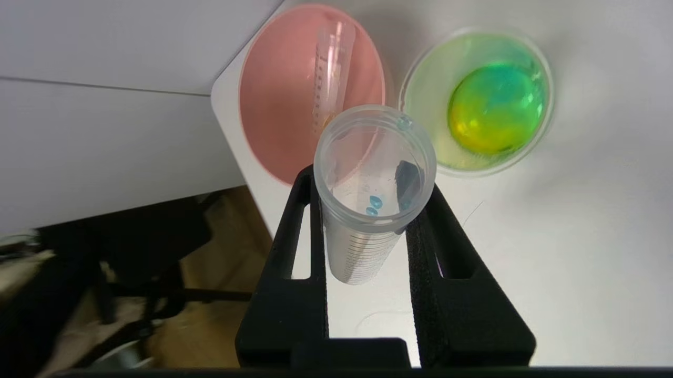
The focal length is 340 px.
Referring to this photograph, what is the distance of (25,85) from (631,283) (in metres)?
0.52

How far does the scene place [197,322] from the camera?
6.470ft

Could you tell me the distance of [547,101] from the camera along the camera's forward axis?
25.2cm

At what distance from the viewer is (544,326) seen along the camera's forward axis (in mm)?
277

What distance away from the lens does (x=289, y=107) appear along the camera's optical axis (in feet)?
1.13

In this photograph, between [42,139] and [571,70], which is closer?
[571,70]

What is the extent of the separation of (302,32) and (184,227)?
1.00m

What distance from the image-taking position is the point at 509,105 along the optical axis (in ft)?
0.86

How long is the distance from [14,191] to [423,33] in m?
0.54

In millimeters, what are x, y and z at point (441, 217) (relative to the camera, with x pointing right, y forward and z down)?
(31, 96, 9)

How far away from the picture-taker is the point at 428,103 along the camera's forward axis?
0.983 ft

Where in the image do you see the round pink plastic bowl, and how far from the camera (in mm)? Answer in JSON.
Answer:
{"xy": [274, 105], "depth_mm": 334}

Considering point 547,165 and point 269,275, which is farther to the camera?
point 547,165

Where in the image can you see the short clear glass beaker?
[426,84]

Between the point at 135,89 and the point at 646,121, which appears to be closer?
the point at 646,121

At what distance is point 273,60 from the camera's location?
1.029 feet

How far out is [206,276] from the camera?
1.82 metres

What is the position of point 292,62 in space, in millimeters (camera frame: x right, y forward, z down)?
(-39, 323, -119)

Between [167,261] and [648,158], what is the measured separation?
111.3 centimetres
